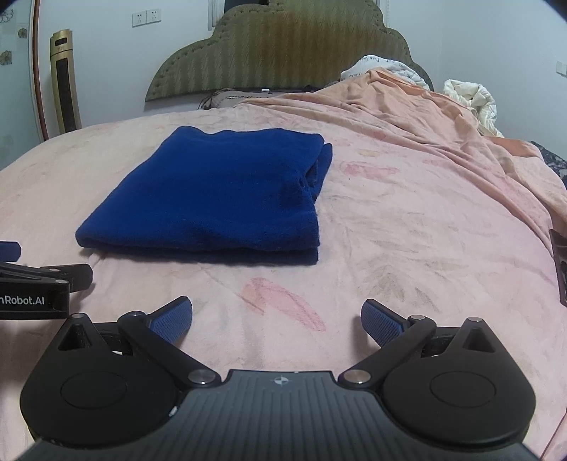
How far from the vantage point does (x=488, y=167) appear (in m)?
0.341

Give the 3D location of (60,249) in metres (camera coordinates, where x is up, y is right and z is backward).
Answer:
(-0.012, -0.218, -0.196)

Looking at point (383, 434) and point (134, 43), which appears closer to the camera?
point (383, 434)

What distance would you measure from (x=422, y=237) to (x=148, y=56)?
5.268ft

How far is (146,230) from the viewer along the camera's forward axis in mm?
186

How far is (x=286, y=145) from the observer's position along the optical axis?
318 mm

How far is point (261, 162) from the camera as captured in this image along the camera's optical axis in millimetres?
271

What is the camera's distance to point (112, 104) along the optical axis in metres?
1.178

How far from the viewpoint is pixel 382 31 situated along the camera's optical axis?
132.2cm

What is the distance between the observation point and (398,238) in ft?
0.711

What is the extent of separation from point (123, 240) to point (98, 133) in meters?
0.611

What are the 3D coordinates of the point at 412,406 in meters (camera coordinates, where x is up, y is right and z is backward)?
(-0.036, 0.028, -0.043)

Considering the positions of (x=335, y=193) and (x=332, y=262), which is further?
(x=335, y=193)

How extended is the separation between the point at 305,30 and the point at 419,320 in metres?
1.722

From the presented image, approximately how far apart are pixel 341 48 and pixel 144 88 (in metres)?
1.241

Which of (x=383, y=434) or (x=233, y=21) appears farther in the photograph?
(x=233, y=21)

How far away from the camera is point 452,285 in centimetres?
17.2
